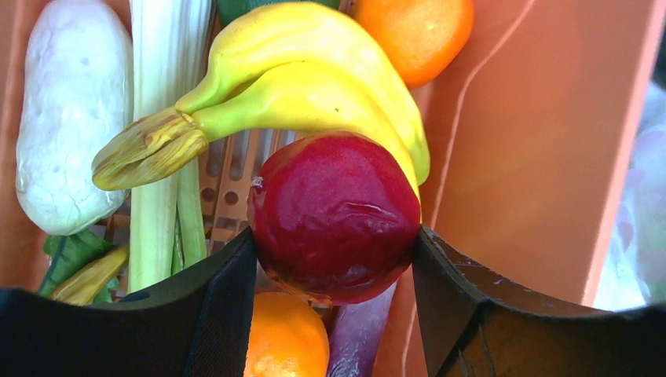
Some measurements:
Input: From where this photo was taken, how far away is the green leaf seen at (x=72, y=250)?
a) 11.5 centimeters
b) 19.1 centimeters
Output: b
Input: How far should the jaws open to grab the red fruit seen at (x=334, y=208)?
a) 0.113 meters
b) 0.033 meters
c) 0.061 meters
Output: c
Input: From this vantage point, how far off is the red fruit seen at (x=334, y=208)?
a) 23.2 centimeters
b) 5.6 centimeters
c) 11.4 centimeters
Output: c
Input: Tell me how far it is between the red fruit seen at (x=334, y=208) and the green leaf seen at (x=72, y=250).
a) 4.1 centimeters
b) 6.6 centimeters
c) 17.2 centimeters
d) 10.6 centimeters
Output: c
